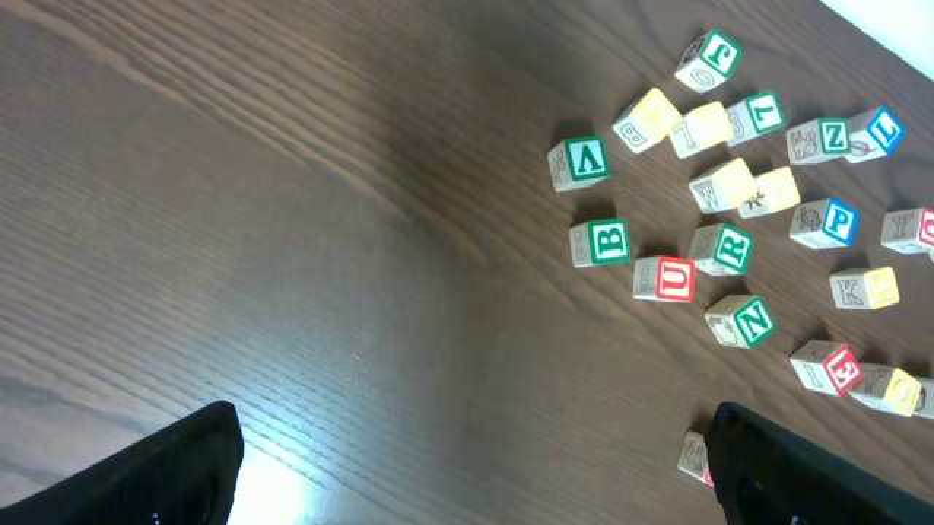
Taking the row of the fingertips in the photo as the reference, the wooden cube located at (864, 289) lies above it.
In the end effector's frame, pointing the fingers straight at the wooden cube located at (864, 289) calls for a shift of 313 mm to the right and 110 mm down.
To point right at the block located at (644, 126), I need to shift 124 mm to the right and 12 mm up.
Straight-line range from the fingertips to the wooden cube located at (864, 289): 418 mm.
